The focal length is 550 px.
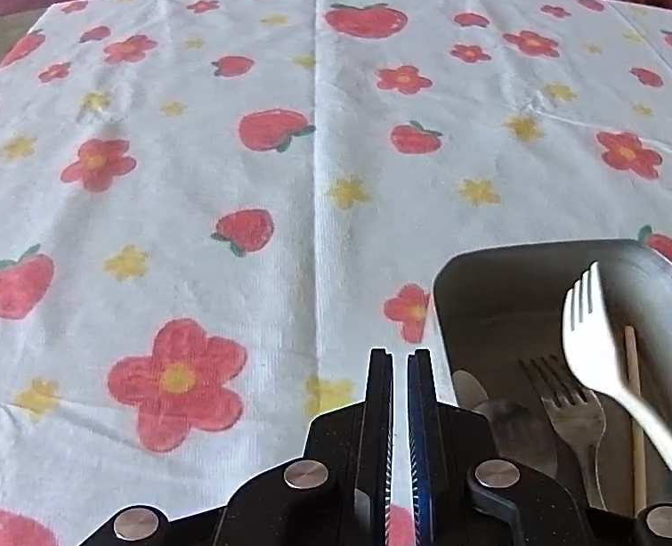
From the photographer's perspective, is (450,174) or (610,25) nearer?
(450,174)

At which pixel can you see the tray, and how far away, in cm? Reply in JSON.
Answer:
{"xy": [490, 261], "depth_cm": 23.4}

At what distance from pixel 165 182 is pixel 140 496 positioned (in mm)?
200

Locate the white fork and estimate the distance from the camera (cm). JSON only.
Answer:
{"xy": [596, 336], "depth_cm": 17.6}

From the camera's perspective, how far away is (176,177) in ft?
1.119

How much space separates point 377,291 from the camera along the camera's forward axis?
0.284 metres

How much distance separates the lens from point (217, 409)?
9.56 inches

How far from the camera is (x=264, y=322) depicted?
0.895 ft

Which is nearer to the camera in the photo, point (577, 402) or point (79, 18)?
point (577, 402)

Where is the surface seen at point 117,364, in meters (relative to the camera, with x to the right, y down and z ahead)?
(-0.110, 0.047, 0.256)

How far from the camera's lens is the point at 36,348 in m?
0.260

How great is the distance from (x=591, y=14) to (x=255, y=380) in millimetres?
547

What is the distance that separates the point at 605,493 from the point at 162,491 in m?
0.193

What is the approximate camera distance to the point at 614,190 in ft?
1.096

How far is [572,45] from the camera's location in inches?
18.44

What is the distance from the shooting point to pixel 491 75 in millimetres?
422

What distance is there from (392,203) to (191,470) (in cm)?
19.1

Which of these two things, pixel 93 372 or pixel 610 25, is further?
pixel 610 25

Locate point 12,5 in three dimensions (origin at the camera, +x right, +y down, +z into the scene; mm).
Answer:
(-650, -494, 837)
